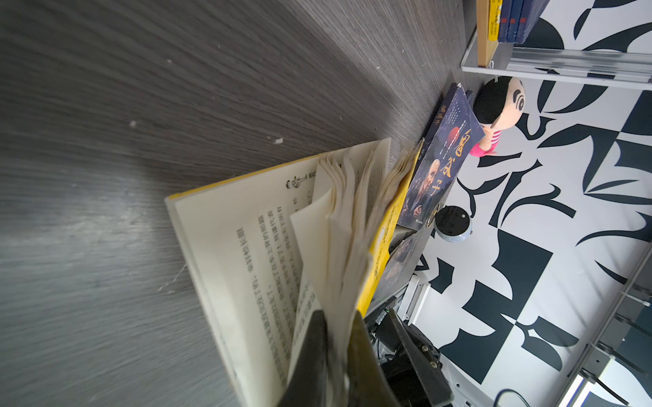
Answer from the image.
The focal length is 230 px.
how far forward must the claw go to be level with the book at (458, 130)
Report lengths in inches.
12.5 inches
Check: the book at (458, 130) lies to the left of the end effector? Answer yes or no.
No
